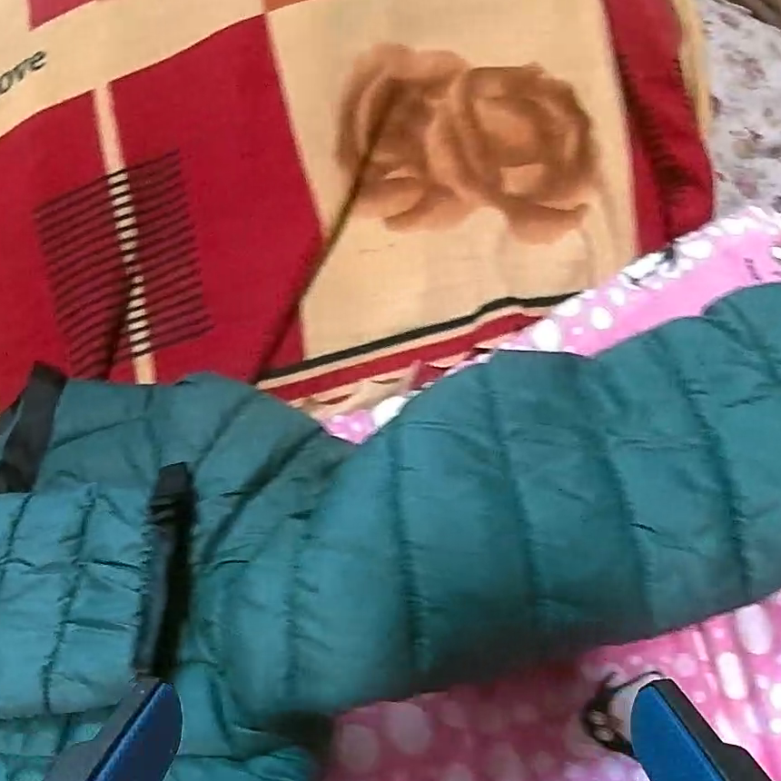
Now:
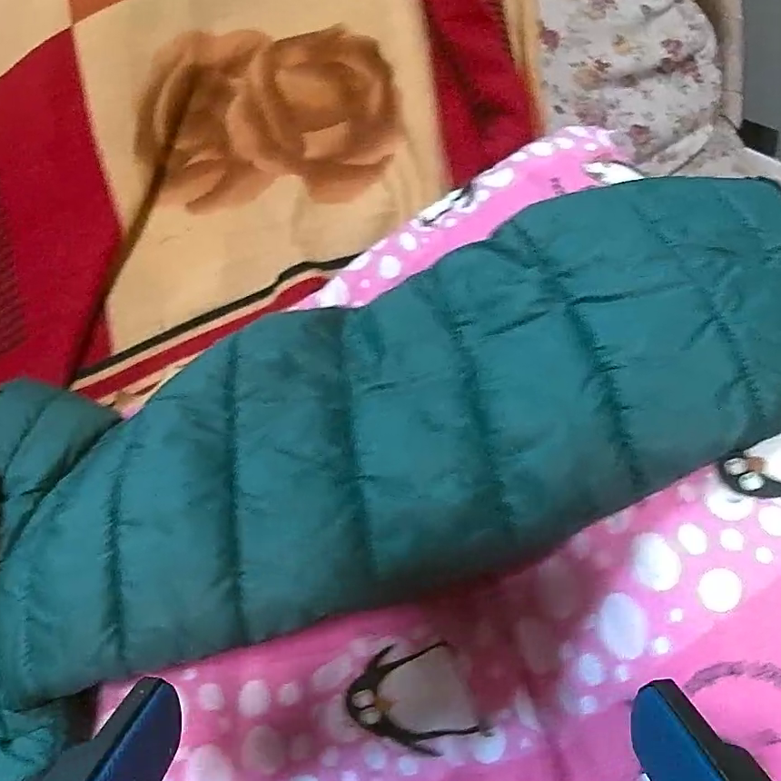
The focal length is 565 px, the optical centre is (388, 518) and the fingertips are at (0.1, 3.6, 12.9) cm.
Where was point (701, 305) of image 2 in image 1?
out of view
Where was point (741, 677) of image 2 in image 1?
out of view
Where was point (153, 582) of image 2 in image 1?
[457, 609]
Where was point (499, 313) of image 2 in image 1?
[730, 390]
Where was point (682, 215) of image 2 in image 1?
out of view
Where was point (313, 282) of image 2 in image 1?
[517, 319]
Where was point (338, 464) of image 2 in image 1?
[615, 511]
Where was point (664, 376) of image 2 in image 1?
out of view
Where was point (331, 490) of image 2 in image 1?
[614, 535]
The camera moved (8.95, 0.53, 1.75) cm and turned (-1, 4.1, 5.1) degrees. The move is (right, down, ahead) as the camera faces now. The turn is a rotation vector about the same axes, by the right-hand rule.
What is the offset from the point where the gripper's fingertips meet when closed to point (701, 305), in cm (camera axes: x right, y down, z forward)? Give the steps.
In image 1: out of view, so can't triangulate
Estimated depth ≈ 17.4 cm
Right of the camera ≈ 11.5 cm
Down from the camera ≈ -7.9 cm
From the fingertips = (right, down, depth) - fingertips = (11.5, -7.9, 17.4) - (0.1, 3.6, 12.9) = (11.4, -11.5, 4.5) cm
Would the fingertips close on that exact spot? no
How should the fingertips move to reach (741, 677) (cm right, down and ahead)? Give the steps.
In image 1: out of view, so can't triangulate
Estimated depth ≈ 13.7 cm
Right of the camera ≈ 10.3 cm
Down from the camera ≈ 4.6 cm
From the fingertips = (right, down, depth) - fingertips = (10.3, 4.6, 13.7) - (0.1, 3.6, 12.9) = (10.2, 1.0, 0.8) cm
Would the fingertips close on that exact spot? no
